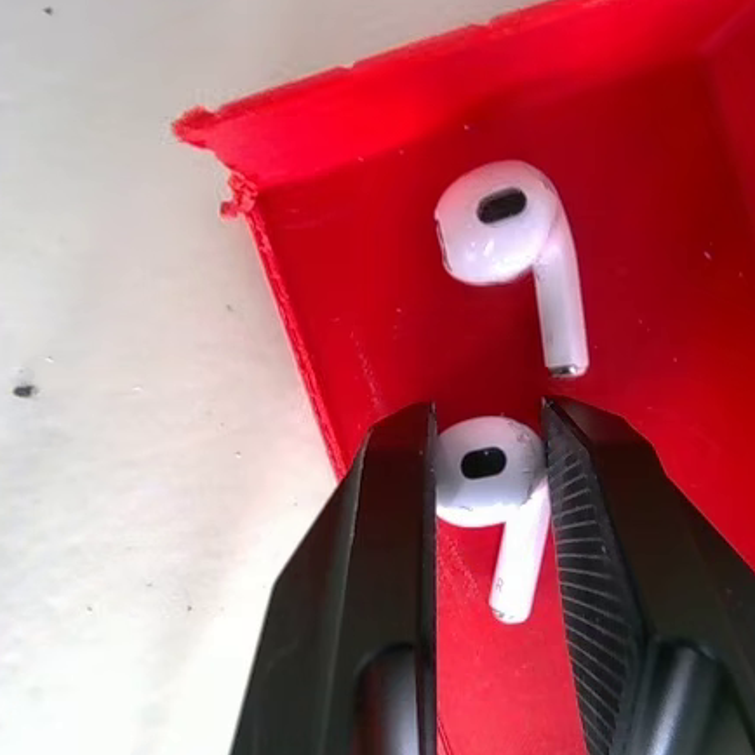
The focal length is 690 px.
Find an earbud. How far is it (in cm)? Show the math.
Pixel: (501, 214)
Edges: (473, 285), (576, 259)
Apparent span = √((576 - 473)² + (285 - 259)²) = 106 px
True span ≈ 1.6 cm
Distance from the camera = focal length × true span / apparent span = 690 × 1.6 / 106 = 10.4 cm
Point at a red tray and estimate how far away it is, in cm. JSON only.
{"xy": [691, 96], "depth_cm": 10.6}
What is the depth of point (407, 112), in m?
0.092
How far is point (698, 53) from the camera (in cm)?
10.4
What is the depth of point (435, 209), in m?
0.104
